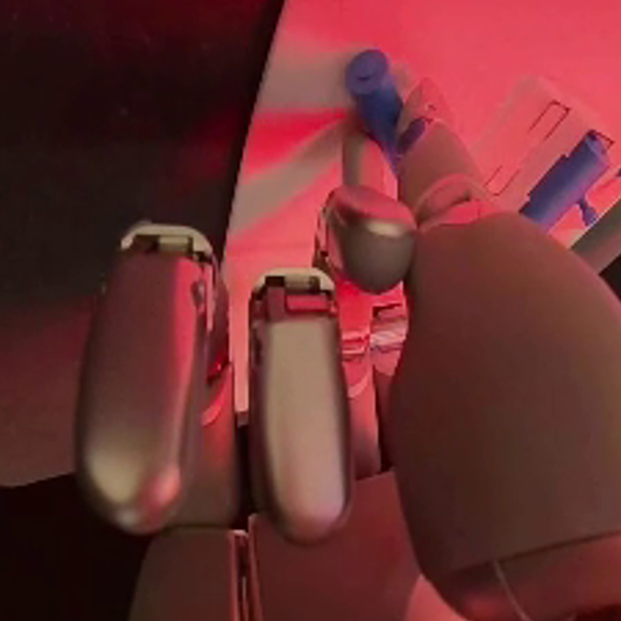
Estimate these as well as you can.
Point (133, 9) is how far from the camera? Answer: The depth is 0.079 m.
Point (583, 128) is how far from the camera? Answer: The depth is 0.134 m.
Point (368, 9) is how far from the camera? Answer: The depth is 0.092 m.
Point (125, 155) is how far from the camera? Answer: The depth is 0.113 m.
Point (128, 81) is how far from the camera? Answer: The depth is 0.094 m.
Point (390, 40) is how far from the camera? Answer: The depth is 0.101 m.
